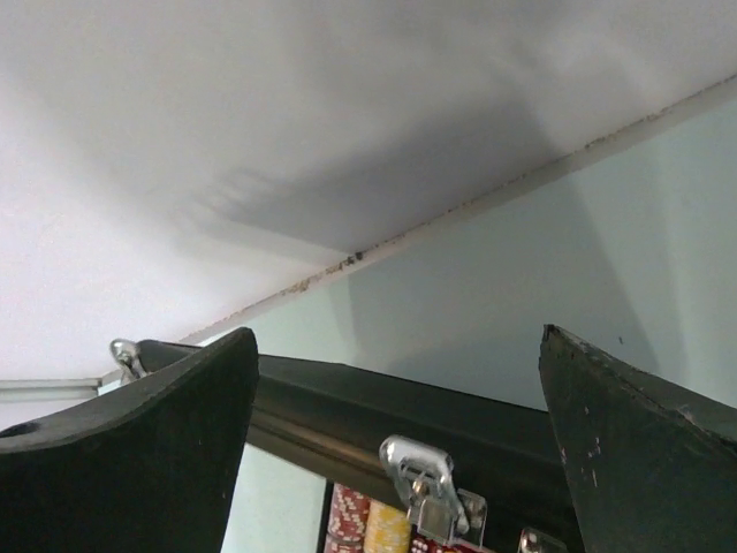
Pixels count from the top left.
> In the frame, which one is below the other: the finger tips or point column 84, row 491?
Point column 84, row 491
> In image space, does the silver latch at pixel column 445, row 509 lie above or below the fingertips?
Below
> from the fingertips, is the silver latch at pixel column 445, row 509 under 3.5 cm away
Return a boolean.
False
